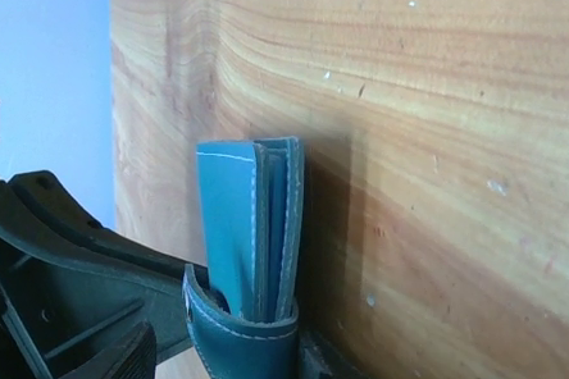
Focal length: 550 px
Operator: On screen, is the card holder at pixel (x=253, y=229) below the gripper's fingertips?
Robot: no
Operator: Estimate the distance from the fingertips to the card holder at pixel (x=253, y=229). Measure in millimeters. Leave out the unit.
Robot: 34
